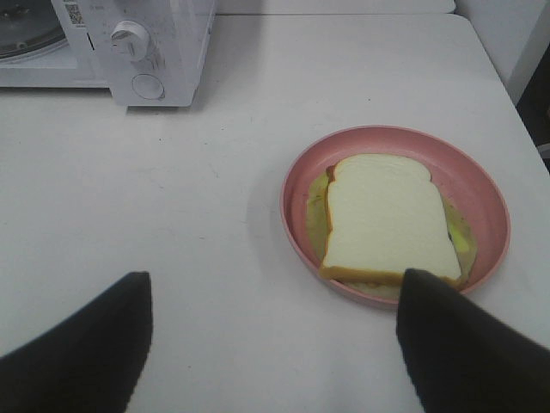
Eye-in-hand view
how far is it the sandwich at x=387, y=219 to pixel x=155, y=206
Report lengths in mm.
232
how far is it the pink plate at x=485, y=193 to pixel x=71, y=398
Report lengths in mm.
418
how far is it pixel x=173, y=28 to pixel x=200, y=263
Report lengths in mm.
240
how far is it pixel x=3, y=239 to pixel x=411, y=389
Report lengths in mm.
391
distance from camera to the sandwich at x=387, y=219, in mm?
366
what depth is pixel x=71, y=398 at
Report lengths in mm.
74
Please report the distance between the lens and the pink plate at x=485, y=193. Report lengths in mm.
416
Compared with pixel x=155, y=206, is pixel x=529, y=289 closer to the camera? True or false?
true
